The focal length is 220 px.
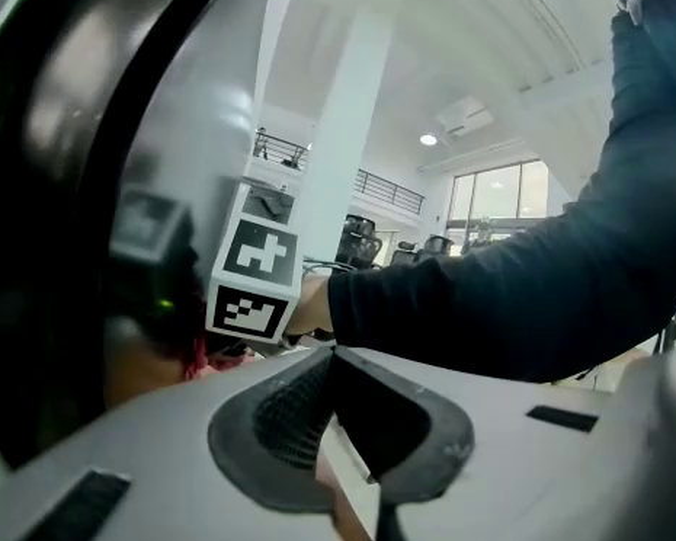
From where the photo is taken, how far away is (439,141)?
19.138 feet

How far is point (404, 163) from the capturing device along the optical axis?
23.378 feet

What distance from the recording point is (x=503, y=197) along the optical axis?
5.113 m

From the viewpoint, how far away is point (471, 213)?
6.059 m

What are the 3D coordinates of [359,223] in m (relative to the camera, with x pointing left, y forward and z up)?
(-0.200, 1.950, 0.425)

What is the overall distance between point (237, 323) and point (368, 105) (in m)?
1.103

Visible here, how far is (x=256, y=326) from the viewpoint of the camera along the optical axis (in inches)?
6.76

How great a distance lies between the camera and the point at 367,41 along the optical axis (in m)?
0.792

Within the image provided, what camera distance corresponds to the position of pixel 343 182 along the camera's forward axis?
0.898 metres

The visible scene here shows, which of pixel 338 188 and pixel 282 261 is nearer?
pixel 282 261

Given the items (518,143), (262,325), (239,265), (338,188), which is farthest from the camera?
(518,143)

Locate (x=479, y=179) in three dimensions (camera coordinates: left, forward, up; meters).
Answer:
(-4.493, 5.921, 2.739)

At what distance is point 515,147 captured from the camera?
4.427 m

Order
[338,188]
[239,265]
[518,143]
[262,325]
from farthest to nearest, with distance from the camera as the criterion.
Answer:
1. [518,143]
2. [338,188]
3. [262,325]
4. [239,265]

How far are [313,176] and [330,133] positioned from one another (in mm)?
218

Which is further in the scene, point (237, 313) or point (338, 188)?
point (338, 188)

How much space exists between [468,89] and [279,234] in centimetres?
611.8

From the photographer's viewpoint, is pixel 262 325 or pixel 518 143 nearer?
pixel 262 325

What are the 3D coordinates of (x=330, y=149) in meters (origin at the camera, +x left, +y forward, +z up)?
(0.028, 0.852, 0.519)

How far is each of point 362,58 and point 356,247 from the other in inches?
58.46

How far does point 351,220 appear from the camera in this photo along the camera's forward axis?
1.937 metres

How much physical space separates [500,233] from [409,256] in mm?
3981

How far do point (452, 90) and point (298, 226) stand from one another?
18.705 feet
